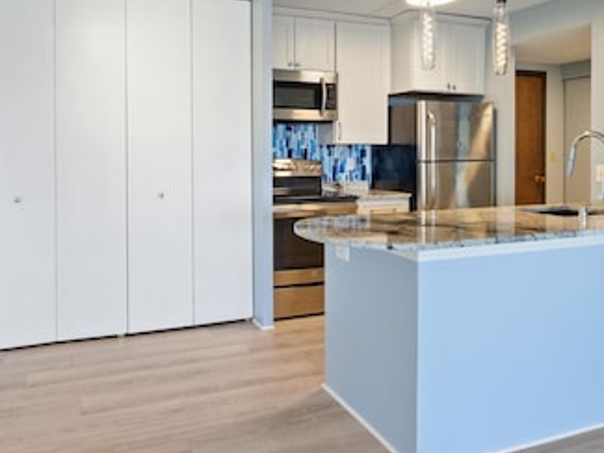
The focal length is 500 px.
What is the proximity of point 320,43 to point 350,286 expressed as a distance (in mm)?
2384

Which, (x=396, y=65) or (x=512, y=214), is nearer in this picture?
(x=512, y=214)

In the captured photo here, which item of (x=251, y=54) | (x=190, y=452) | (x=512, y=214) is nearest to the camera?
(x=190, y=452)

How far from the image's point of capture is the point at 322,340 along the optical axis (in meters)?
3.38

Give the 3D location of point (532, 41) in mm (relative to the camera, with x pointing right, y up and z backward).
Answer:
(1878, 1543, -4089)

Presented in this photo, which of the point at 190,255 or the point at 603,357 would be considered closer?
the point at 603,357

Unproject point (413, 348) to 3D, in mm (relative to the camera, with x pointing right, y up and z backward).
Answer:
(410, -444, -2004)

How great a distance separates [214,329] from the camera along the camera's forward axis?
11.8ft

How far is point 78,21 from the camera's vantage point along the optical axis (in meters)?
2.94

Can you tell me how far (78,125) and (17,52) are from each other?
1.86 feet

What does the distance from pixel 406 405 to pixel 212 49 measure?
2.52m

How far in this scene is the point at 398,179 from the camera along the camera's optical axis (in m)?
4.37

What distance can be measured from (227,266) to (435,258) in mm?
1973

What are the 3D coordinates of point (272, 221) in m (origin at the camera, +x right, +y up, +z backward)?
(-0.23, 0.05, -3.55)

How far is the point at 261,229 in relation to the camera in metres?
3.57

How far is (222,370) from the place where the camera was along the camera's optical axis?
2938mm

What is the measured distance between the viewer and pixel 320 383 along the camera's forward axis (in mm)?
2795

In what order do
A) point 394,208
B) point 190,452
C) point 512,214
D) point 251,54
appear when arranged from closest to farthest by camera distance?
point 190,452
point 512,214
point 251,54
point 394,208

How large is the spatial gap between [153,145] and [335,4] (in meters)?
1.82

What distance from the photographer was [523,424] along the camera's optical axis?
2.27 m

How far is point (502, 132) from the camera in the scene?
173 inches

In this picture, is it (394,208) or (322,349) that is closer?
(322,349)

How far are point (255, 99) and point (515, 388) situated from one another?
2333 mm
